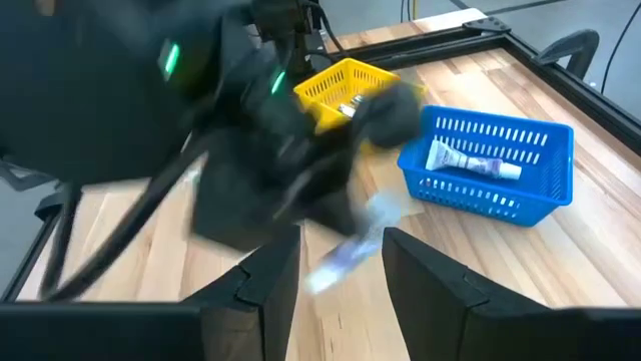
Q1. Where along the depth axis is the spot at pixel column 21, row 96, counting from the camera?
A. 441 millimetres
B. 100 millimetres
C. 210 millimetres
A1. B

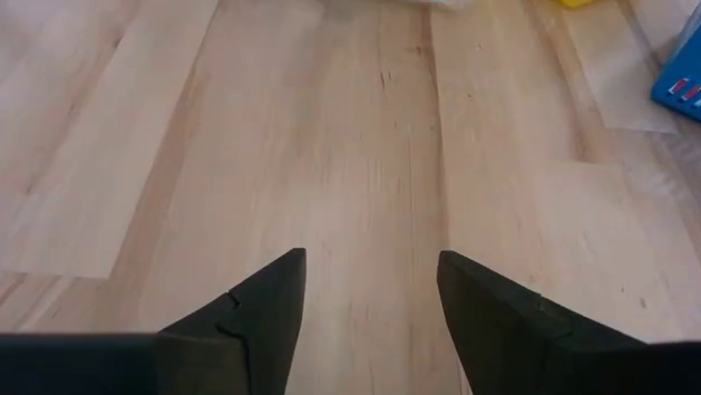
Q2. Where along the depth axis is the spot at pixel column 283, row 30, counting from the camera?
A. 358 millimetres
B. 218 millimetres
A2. B

